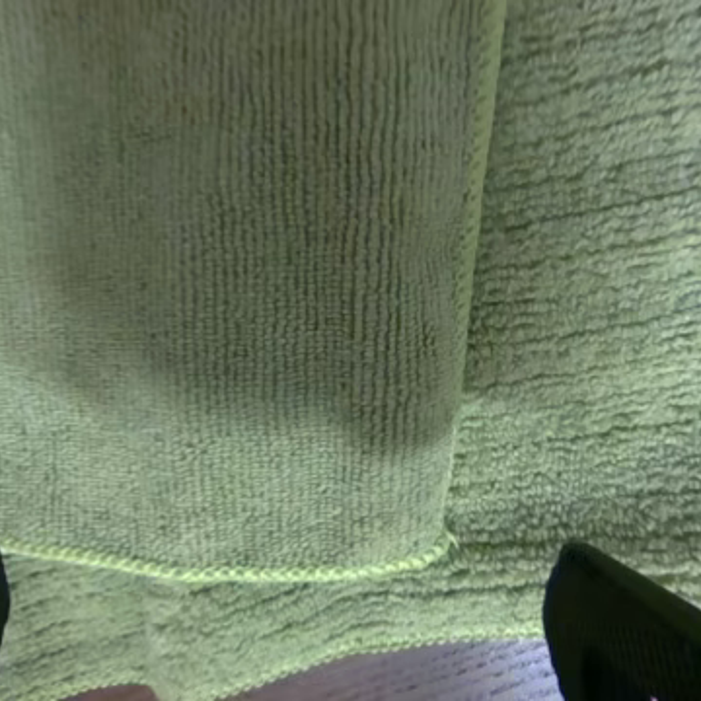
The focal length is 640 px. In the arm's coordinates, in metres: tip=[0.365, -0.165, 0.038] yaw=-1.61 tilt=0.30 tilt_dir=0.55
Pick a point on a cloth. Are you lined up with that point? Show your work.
Cloth: pixel (643, 441)
Where the gripper would land: (285, 508)
Gap right in the picture: about 0.068 m
Gap up in the picture: about 0.011 m
Picture right, in the arm's axes = (cos(yaw), sin(yaw)) = (cos(-1.61), sin(-1.61)) = (-0.039, -0.999)
Picture up, in the arm's axes = (-sin(yaw), cos(yaw)) = (0.999, -0.039)
Move = gap right * picture right + gap up * picture up = 0.068 * (-0.039, -0.999) + 0.011 * (0.999, -0.039) = (0.008, -0.068) m
Target = tip + move = (0.365, -0.165) + (0.008, -0.068) = (0.373, -0.233) m
Distance to move = sqrt(0.008^2 + (-0.068)^2) = 0.068 m
Lined up (within 0.02 m)? 0.068 >= 0.02, so no
